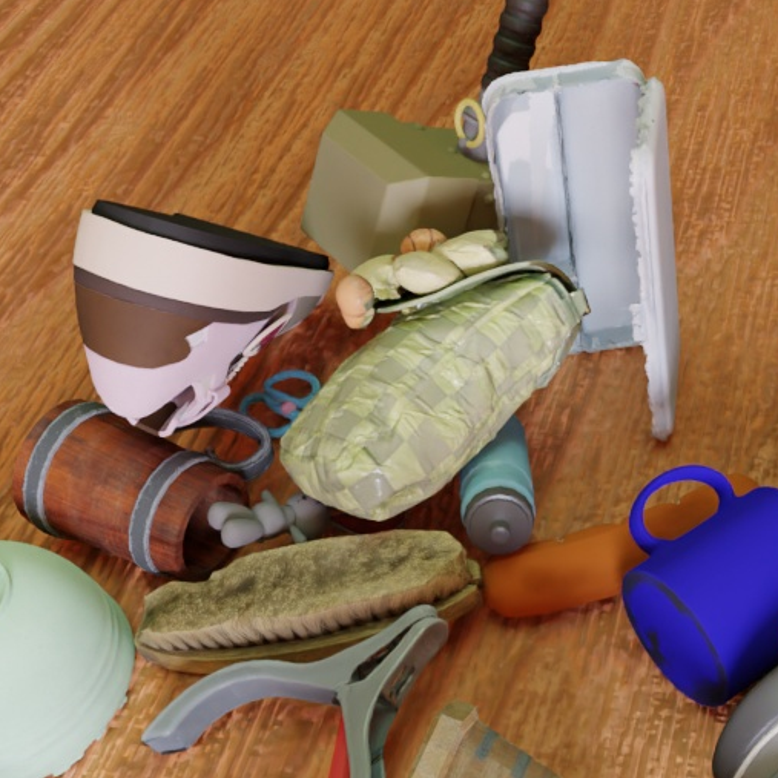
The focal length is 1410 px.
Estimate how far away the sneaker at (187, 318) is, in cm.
83.5
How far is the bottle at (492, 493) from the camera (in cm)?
77.5
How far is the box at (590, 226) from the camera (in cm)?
80.3
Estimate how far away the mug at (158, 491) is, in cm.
81.2
